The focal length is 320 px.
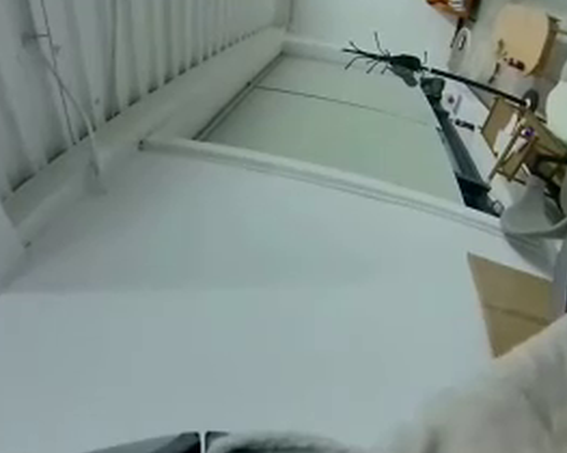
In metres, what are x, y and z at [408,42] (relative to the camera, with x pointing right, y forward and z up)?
(2.123, 5.139, 3.012)

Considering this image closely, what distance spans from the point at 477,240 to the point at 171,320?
143.1 cm

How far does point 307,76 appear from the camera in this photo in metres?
3.963

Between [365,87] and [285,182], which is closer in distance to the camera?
[285,182]

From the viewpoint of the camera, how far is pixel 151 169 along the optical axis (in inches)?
61.53

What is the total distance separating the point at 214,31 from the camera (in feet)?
9.746

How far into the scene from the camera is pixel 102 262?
40.85 inches

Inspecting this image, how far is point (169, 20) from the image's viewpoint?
7.000 ft

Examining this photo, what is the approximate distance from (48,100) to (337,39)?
5.226 meters

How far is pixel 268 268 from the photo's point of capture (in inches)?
45.33

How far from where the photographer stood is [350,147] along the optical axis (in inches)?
97.24

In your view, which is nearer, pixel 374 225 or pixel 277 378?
pixel 277 378

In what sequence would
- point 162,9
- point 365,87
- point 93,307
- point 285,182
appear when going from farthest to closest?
1. point 365,87
2. point 162,9
3. point 285,182
4. point 93,307

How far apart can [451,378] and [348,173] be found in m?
1.105

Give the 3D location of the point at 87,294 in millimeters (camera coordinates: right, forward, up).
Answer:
(-638, 919, -214)

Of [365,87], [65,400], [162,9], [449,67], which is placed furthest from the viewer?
[449,67]

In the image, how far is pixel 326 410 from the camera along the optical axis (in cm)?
78.6

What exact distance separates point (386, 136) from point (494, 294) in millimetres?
1837

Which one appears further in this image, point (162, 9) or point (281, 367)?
point (162, 9)

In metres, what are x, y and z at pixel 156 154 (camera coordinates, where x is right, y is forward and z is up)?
(-0.681, 1.692, 0.415)

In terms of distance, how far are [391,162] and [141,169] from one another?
5.608ft

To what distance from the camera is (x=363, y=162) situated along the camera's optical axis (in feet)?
7.568

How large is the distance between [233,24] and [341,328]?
141.98 inches
